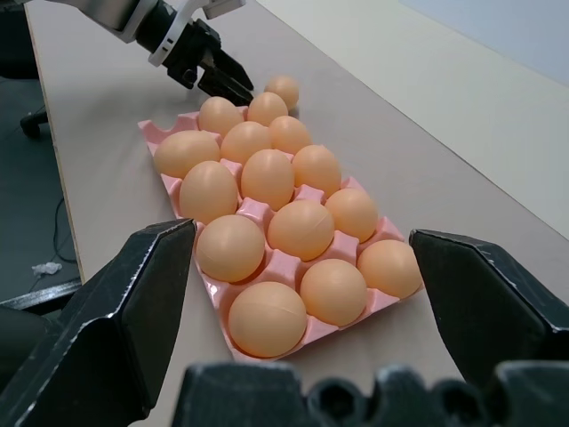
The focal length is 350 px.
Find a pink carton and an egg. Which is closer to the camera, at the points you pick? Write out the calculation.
Pink carton: pixel (285, 269), depth ≈ 21.2 cm
Egg: pixel (268, 313), depth ≈ 18.0 cm
Depths: 18.0 < 21.2
Closer to the camera: egg
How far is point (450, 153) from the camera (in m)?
0.397
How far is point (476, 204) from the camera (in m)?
0.338
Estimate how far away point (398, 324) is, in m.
0.234
